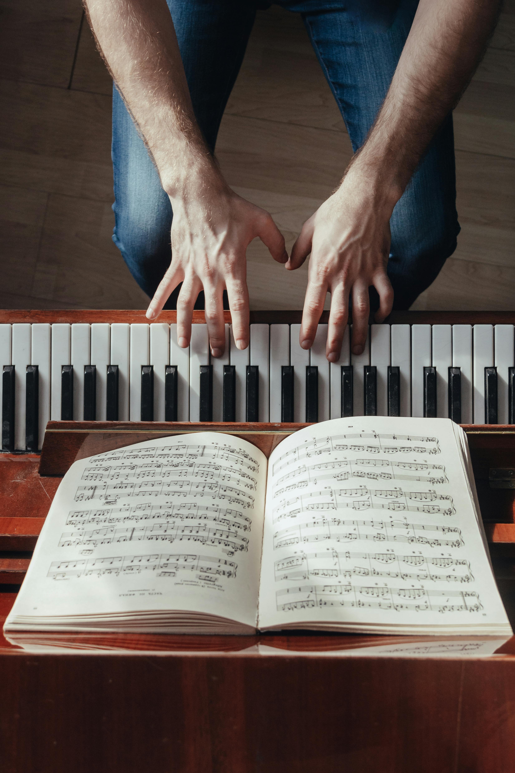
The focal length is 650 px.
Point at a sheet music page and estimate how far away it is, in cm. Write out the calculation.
Position in the image: (153, 532)
Endpoints: (22, 587), (262, 495)
Size in the image = sqrt((262 - 22)^2 + (587 - 495)^2) = 257 px
True size: about 22.5 cm
Distance = focal length * true size / size in the image = 650 * 22.5 / 257 = 56.9 cm
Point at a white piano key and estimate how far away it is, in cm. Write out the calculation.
Position in the image: (20, 376)
Endpoints: (18, 449), (22, 322)
Size in the image = sqrt((22 - 18)^2 + (449 - 322)^2) = 127 px
True size: about 14.9 cm
Distance = focal length * true size / size in the image = 650 * 14.9 / 127 = 76.3 cm
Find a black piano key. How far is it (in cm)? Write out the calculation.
Position in the image: (32, 407)
Endpoints: (32, 365), (32, 451)
Size in the image = 451 - 365 = 86 px
True size: about 10.0 cm
Distance = focal length * true size / size in the image = 650 * 10.0 / 86 = 75.6 cm
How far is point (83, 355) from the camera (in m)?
0.763
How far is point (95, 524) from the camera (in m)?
0.575
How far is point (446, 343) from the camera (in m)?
0.747
